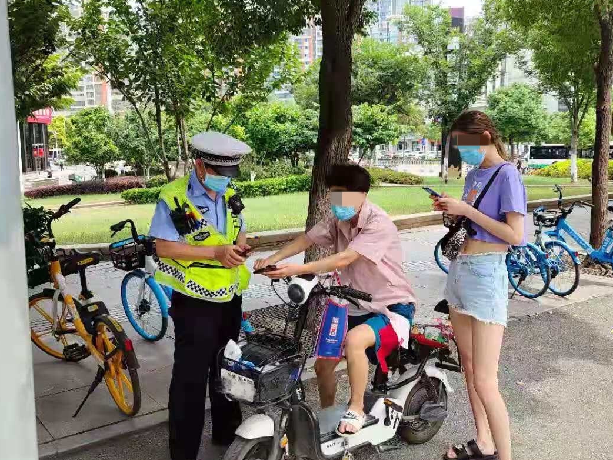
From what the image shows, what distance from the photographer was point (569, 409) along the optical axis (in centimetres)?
436

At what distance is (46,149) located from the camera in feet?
190

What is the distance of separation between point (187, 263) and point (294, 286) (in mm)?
581

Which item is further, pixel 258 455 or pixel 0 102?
pixel 258 455

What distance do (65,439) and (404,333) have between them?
216 cm

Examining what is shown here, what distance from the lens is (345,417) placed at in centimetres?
323

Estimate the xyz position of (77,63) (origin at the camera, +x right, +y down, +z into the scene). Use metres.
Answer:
(-3.64, -2.64, 9.89)

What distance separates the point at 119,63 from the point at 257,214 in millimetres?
6323

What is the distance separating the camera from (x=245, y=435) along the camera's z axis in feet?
9.64

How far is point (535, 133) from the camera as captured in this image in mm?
34529

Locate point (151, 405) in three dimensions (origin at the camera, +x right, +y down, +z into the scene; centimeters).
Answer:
(-105, 119, 430)

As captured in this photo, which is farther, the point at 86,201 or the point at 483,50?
the point at 483,50

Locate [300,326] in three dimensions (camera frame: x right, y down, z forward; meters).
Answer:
(-0.03, 0.48, 3.12)

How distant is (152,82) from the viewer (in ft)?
32.6

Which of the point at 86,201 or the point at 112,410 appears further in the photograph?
the point at 86,201

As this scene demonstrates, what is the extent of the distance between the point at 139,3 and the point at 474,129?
26.4ft

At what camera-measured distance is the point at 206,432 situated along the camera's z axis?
13.1 feet

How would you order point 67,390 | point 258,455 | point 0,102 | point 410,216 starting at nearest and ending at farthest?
point 0,102 → point 258,455 → point 67,390 → point 410,216

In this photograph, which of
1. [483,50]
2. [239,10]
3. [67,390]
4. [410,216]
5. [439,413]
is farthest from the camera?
[483,50]

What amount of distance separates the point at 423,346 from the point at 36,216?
4.38 metres

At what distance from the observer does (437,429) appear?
3.90 metres

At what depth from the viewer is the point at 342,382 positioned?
4.85m

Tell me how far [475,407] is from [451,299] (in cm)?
71
